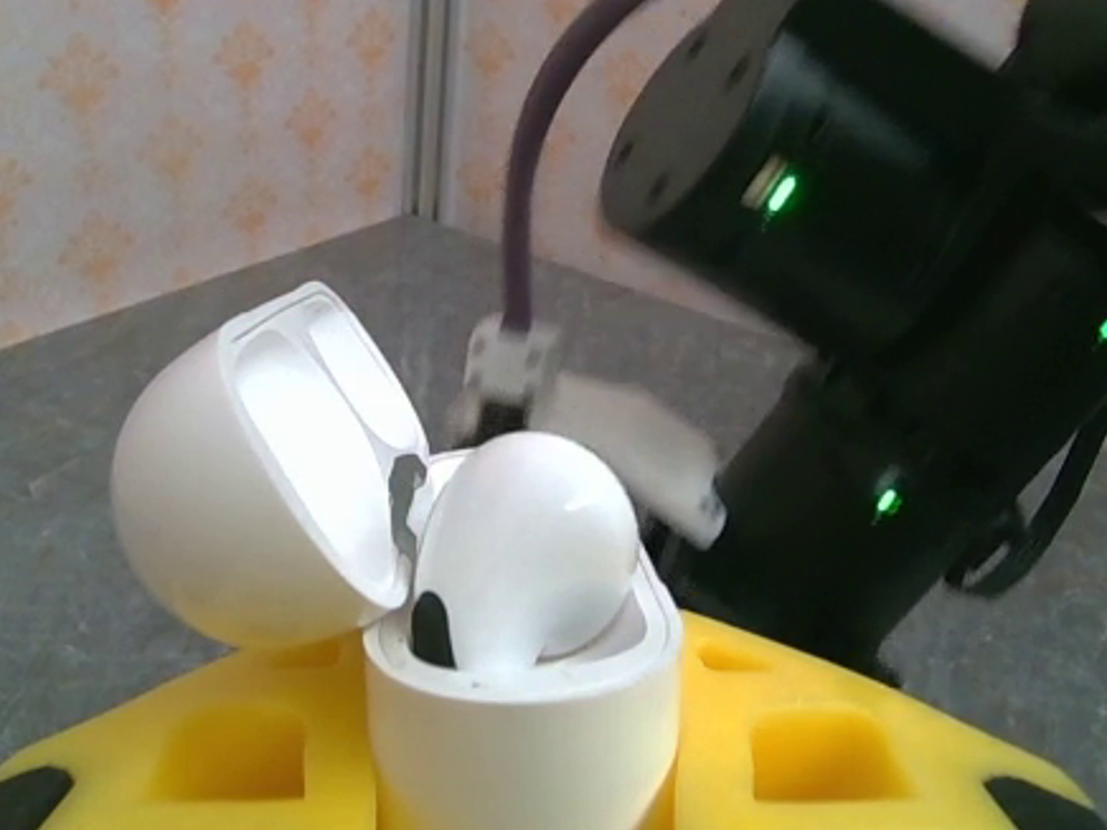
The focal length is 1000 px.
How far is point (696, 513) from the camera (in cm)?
24.3
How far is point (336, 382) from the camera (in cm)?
8.1
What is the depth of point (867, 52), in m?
0.191
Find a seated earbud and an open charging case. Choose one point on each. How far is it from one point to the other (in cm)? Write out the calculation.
Seated earbud: at (524, 559), depth ≈ 6.4 cm
Open charging case: at (519, 762), depth ≈ 5.7 cm
Difference in the image plane ≈ 1.0 cm
Depth difference = 6.4 - 5.7 = 0.7 cm
Total distance = sqrt(difference in the image plane^2 + depth difference^2) = sqrt(1.0^2 + 0.7^2) = 1.2 cm
